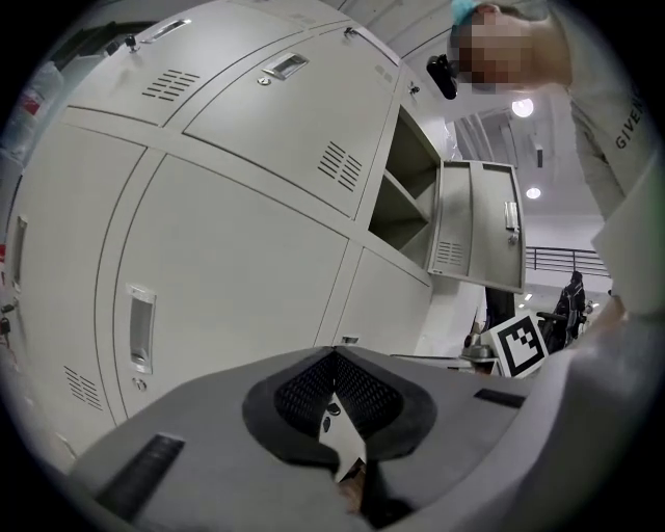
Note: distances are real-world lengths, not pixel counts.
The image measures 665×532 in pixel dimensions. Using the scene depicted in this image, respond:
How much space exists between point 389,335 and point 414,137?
1.940ft

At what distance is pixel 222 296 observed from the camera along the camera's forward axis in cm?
15.1

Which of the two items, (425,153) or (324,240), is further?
(425,153)

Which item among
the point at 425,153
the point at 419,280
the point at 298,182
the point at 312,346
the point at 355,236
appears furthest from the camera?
the point at 425,153

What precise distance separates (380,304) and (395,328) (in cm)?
8.7

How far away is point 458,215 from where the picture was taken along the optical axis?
1.233ft

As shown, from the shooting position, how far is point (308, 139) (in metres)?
0.187

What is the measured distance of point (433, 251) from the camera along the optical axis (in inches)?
15.35

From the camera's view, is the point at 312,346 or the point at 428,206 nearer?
the point at 312,346

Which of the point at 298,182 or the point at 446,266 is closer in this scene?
the point at 298,182

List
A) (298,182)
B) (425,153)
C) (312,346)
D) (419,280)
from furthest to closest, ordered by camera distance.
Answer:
(425,153) > (419,280) > (312,346) > (298,182)

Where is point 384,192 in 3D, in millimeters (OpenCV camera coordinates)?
(153, -216, 421)

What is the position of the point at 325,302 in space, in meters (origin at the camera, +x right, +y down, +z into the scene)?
(-0.010, 0.052, 0.221)

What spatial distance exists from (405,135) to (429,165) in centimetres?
15.7

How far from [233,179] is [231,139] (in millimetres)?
55

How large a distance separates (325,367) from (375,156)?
1.086 feet

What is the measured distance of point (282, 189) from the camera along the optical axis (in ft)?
0.581

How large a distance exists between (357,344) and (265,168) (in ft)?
0.996

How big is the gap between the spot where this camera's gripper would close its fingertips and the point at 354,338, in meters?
0.164

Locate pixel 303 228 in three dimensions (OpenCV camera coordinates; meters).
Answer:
(-0.037, -0.050, 0.196)

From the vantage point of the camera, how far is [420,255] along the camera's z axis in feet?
1.548

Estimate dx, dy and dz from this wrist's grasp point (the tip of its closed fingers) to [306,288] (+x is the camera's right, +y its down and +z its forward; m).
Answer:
(-0.043, -0.025, 0.093)

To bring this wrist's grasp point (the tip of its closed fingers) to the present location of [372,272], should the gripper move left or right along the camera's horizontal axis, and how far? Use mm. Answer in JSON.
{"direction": "right", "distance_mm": 60}

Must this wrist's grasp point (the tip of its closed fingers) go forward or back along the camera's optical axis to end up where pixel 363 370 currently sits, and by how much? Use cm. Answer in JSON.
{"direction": "back", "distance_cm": 3.1}

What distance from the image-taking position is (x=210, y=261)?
14.3cm

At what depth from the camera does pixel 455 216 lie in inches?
15.04

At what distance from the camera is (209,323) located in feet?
0.470
